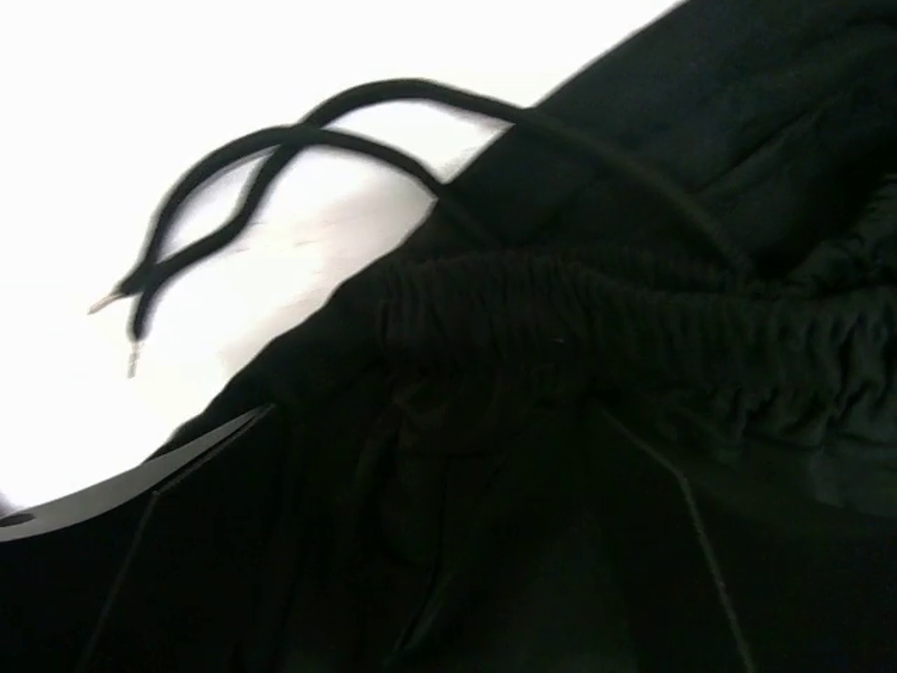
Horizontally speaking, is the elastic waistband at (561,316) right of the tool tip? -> yes
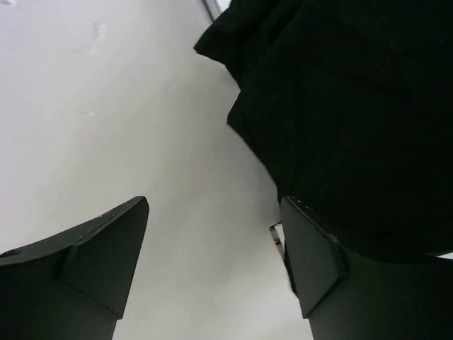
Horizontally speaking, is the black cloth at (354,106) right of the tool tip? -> yes
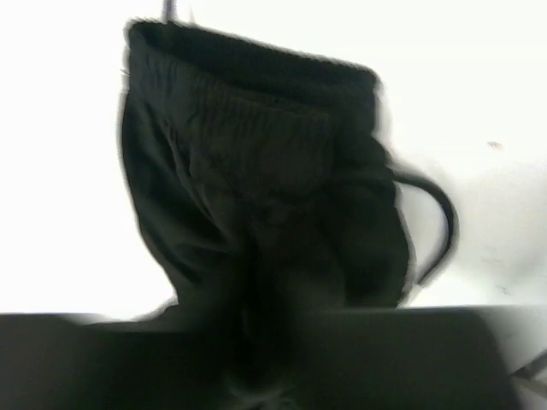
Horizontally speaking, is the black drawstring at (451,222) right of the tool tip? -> yes
